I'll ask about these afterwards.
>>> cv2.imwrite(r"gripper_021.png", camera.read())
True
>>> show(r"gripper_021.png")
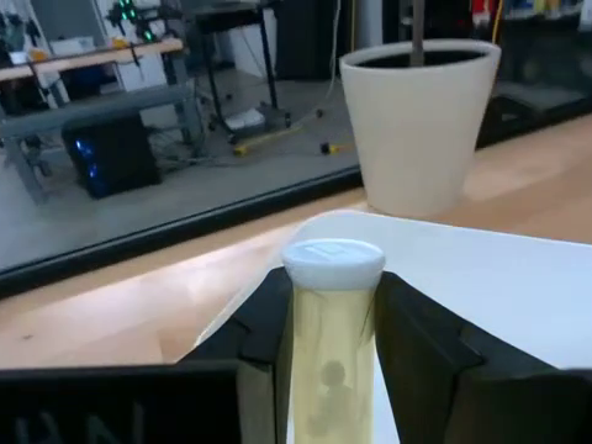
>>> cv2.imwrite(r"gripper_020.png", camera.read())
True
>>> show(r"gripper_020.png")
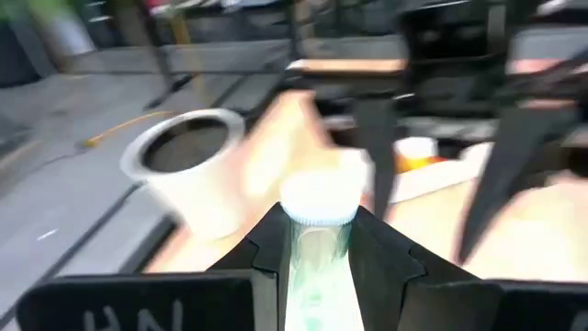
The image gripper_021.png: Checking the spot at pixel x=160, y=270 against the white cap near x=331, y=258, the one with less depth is the white cap near x=331, y=258.
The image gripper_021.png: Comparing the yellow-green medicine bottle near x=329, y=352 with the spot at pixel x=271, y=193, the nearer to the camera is the yellow-green medicine bottle near x=329, y=352.
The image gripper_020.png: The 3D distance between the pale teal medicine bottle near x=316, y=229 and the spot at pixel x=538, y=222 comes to 39.7 cm.
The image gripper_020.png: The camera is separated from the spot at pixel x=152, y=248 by 40.1 cm.
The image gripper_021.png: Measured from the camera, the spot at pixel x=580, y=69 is 183.5 cm away.
